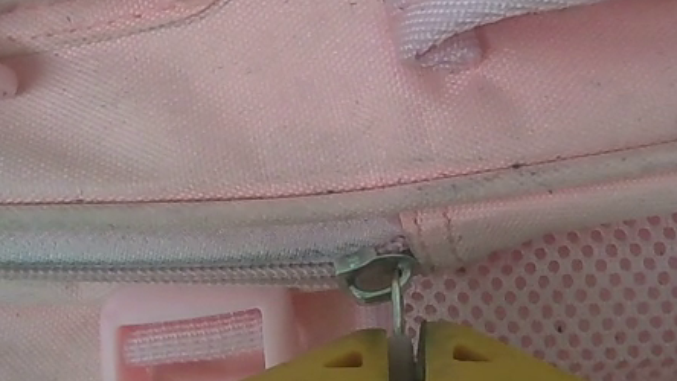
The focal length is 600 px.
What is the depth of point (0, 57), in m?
0.104
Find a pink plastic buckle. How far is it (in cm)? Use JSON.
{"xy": [176, 342], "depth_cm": 10.0}
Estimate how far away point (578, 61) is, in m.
0.097
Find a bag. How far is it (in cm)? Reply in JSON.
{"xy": [217, 124], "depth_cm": 10.1}
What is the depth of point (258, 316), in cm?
10.0
